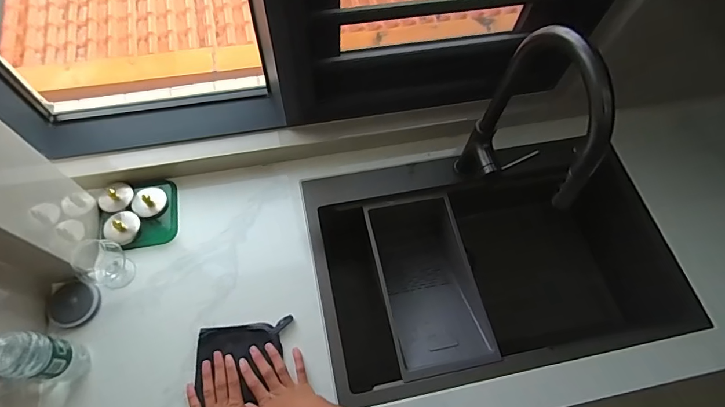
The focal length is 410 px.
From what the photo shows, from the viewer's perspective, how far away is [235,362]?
724 millimetres

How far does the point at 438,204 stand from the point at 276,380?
49.5 cm

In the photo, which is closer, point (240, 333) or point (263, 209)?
point (240, 333)

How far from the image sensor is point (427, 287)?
942 millimetres

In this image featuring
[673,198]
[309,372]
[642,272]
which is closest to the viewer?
[309,372]

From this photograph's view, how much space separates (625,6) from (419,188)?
19.71 inches

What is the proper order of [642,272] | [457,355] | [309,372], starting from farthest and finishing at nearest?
[642,272] > [457,355] > [309,372]

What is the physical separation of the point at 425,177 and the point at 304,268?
34.2 cm

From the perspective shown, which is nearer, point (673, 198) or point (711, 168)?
point (711, 168)

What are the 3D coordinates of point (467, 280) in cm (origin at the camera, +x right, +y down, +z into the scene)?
(22.2, 16.4, 87.0)

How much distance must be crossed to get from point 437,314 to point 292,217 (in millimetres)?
372

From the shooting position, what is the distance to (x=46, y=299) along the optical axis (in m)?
0.740

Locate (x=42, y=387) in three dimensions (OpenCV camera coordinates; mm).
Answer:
(-563, 322, 701)

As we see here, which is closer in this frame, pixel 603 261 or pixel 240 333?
pixel 240 333

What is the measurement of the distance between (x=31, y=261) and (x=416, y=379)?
73.2 cm

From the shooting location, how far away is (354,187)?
92.7 cm

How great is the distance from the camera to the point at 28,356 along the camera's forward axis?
0.597m

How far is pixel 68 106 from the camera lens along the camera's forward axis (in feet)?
2.849

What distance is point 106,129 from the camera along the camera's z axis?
0.883 meters

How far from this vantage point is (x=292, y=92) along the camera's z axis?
76.6 cm

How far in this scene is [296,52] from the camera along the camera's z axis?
2.245 feet

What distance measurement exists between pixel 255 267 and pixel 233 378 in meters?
0.209

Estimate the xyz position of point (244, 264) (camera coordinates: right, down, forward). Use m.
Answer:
(-0.238, 0.124, 0.818)
